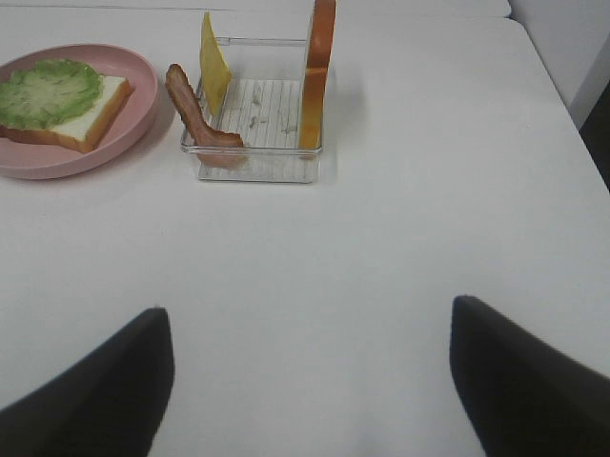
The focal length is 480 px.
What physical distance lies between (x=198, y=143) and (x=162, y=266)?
120 mm

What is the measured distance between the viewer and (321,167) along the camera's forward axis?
49.0 cm

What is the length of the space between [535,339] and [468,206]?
37.9 centimetres

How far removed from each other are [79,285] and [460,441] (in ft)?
1.040

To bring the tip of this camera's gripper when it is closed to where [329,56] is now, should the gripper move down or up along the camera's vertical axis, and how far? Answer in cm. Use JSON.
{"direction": "up", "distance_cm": 16.6}

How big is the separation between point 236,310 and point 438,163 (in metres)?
0.257

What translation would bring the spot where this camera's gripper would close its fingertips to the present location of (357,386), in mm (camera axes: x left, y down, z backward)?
(-38, 96, -227)

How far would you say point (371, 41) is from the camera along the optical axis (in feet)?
2.088

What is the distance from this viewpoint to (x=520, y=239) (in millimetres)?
432

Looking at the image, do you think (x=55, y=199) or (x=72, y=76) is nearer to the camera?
(x=55, y=199)

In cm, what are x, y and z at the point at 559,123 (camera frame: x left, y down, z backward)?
(-28.2, -9.8, -53.3)

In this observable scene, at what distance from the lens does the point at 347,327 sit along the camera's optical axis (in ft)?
1.233

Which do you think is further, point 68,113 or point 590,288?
point 68,113

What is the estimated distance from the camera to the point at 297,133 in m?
0.522

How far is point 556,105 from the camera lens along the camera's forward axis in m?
0.552

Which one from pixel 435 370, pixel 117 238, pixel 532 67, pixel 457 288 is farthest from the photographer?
pixel 532 67

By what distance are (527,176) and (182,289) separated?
35.0 cm

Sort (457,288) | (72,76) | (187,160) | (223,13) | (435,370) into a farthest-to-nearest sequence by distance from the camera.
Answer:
(223,13) → (72,76) → (187,160) → (457,288) → (435,370)

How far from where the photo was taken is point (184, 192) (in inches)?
18.42

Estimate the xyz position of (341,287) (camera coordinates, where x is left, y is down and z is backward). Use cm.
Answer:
(-3.1, 6.4, -40.0)

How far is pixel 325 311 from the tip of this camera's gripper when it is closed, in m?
0.270

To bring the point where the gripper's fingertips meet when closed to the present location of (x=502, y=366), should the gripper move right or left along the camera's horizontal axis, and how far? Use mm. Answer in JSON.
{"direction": "right", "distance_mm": 38}

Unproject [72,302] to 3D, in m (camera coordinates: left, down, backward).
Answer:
(0.189, 0.074, -0.391)

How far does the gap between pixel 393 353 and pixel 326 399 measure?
62 millimetres

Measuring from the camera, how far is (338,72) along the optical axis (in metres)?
0.593

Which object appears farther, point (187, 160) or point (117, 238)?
point (187, 160)

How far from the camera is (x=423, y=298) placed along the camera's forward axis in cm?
39.2
